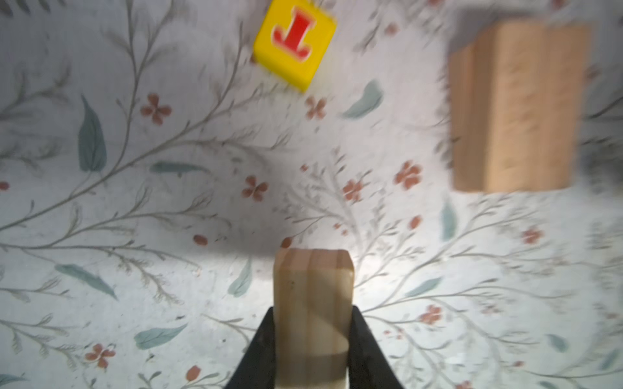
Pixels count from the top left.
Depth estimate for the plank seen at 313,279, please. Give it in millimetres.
~77 millimetres

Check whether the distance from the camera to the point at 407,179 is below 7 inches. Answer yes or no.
yes

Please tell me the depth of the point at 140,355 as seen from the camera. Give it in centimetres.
~13.5 centimetres

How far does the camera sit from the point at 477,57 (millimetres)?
~109 millimetres

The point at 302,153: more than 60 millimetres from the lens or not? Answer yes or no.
yes

